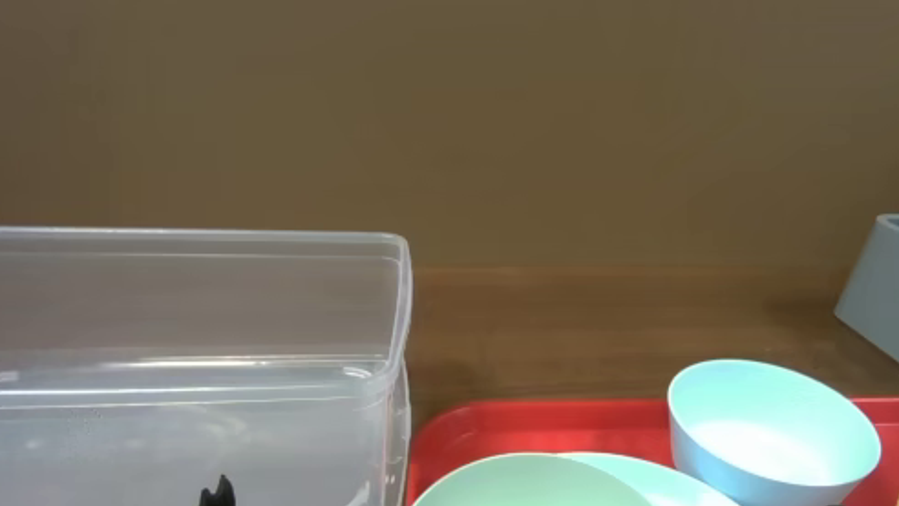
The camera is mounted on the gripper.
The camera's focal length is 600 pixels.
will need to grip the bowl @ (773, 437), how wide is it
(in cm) around 11.6 centimetres
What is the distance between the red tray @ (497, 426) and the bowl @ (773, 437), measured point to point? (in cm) around 18.4 centimetres
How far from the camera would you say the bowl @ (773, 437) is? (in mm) around 395 millimetres
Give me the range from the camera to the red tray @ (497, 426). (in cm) around 38.5 centimetres
